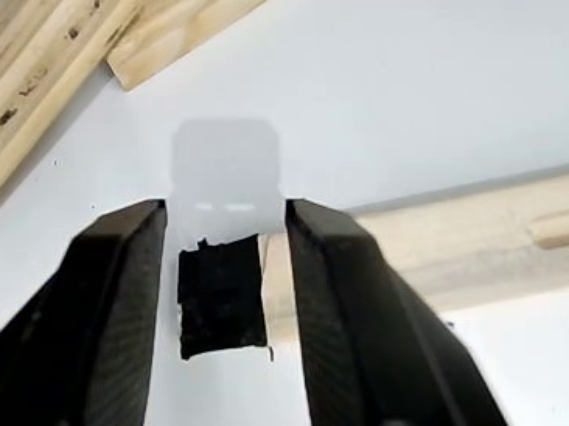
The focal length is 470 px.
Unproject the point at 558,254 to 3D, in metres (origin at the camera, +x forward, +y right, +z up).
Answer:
(0.153, 0.083, -0.012)

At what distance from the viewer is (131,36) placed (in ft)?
0.58

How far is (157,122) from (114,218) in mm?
109

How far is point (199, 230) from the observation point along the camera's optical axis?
0.575 ft

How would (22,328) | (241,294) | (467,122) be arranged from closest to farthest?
1. (22,328)
2. (241,294)
3. (467,122)

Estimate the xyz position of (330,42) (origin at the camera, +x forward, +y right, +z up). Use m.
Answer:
(0.198, 0.019, 0.072)

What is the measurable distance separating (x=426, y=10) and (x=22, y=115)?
166mm

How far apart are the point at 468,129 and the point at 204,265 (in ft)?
0.36

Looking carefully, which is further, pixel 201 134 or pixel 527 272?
pixel 201 134

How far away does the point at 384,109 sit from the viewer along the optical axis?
188 millimetres

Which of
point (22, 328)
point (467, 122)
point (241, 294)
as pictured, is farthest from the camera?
point (467, 122)

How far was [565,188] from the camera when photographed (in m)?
0.16

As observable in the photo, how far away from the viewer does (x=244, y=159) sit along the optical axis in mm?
183

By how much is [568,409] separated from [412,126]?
0.338ft

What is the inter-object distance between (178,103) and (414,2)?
109 millimetres

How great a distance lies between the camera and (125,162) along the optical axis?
18.5cm

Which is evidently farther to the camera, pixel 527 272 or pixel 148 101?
pixel 148 101

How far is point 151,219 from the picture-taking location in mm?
92

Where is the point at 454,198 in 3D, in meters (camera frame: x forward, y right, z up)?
(0.162, 0.056, 0.005)

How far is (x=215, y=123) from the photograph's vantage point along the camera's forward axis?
0.19 m

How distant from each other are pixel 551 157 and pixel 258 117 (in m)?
0.11

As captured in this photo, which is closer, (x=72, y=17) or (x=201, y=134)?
(x=72, y=17)

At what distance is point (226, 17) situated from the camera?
19.7 centimetres
